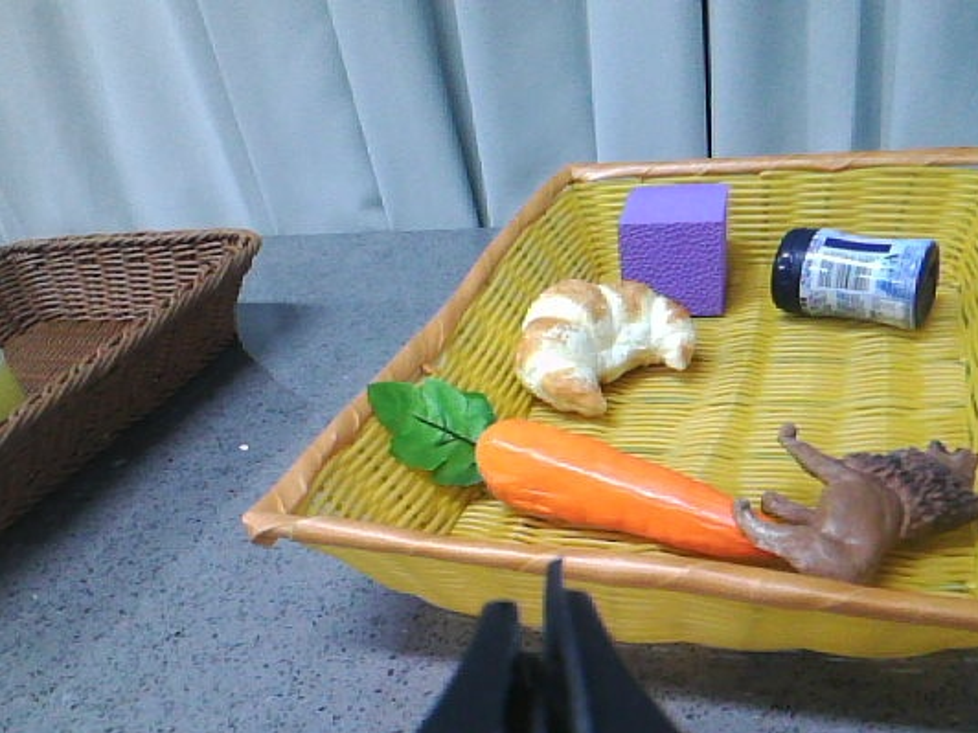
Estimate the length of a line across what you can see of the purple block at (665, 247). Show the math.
Physical span ≈ 5.9 cm
Edges: (621, 246), (725, 250)
Span in pixels = √((725 − 621)² + (250 − 246)²) = 104 px
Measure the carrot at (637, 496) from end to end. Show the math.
Physical span ≈ 11.4 cm
Edges: (475, 451), (737, 525)
Span in pixels = √((737 − 475)² + (525 − 451)²) = 272 px
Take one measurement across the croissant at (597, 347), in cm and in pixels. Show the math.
Physical span ≈ 9.2 cm
Edges: (519, 345), (692, 351)
Span in pixels = √((692 − 519)² + (351 − 345)²) = 173 px
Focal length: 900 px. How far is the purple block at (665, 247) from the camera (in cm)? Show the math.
Distance = focal length × physical span / span in pixels = 900 × 5.9 / 104 = 51.1 cm
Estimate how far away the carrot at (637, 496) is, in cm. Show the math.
Distance = focal length × physical span / span in pixels = 900 × 11.4 / 272 = 37.7 cm
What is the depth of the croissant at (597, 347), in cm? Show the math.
Distance = focal length × physical span / span in pixels = 900 × 9.2 / 173 = 47.9 cm
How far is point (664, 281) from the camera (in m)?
0.530
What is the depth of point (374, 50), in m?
0.701
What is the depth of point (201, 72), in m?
0.757
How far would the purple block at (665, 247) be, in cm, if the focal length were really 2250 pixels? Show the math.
Distance = focal length × physical span / span in pixels = 2250 × 5.9 / 104 = 127.6 cm
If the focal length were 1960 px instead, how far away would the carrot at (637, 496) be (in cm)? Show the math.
Distance = focal length × physical span / span in pixels = 1960 × 11.4 / 272 = 82.1 cm
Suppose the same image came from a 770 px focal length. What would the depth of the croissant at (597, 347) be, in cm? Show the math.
Distance = focal length × physical span / span in pixels = 770 × 9.2 / 173 = 40.9 cm
